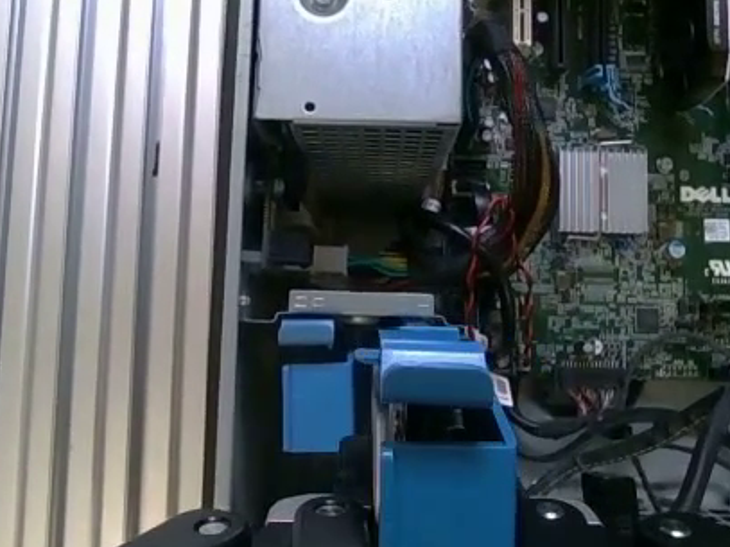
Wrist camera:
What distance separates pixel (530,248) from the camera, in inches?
approx. 11.7 in
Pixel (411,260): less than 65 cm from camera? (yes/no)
yes
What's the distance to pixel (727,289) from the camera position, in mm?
approx. 350 mm
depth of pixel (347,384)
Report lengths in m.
approx. 0.217 m
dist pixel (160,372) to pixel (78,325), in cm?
approx. 5.0 cm
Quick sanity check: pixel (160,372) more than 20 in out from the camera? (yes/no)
no
